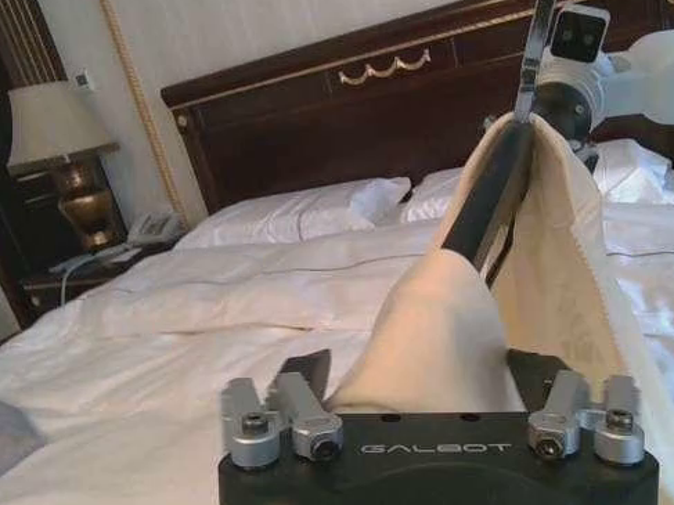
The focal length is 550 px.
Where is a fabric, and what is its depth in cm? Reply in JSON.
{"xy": [319, 212], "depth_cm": 180.4}
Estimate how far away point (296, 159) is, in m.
2.186
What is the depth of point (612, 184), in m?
1.377
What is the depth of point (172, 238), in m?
2.297
